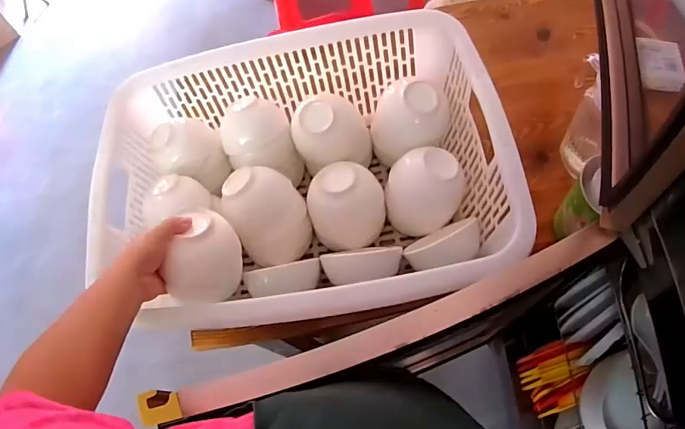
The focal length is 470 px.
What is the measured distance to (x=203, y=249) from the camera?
543 mm

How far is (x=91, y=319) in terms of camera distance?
390 millimetres

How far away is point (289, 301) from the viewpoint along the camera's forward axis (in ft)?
1.776

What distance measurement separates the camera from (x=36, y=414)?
0.284 m

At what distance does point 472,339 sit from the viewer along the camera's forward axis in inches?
43.69

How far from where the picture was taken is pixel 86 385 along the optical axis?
1.220 ft

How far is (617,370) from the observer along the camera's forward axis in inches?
25.95

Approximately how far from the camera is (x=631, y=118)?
0.477 meters

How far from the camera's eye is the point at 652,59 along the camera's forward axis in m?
0.735
